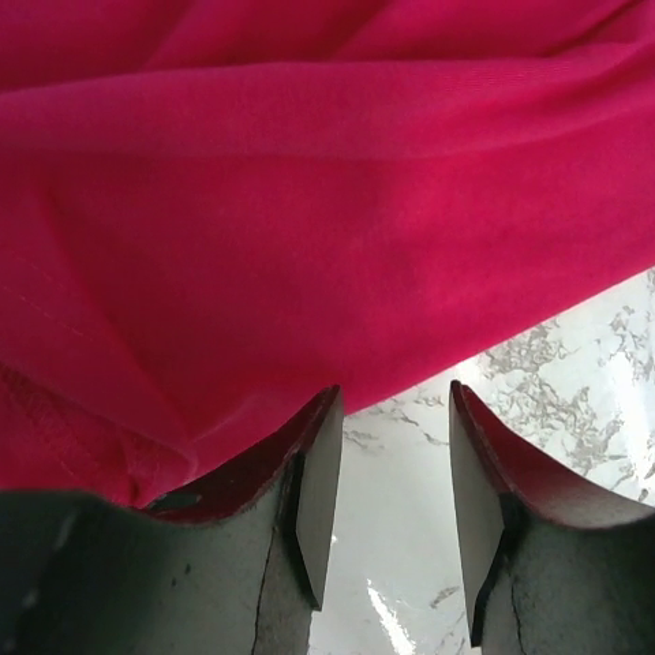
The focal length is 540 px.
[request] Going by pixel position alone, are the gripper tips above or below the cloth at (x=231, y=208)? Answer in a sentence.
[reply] In the photo, the gripper tips are below the cloth at (x=231, y=208).
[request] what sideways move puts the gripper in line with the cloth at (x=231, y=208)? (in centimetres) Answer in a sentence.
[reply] Laterally, the cloth at (x=231, y=208) lies away from the gripper tips by 4.4 centimetres to the left.
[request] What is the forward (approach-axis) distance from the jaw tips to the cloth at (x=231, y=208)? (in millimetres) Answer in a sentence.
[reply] The approach-axis offset between the TCP and the cloth at (x=231, y=208) is 38 millimetres.
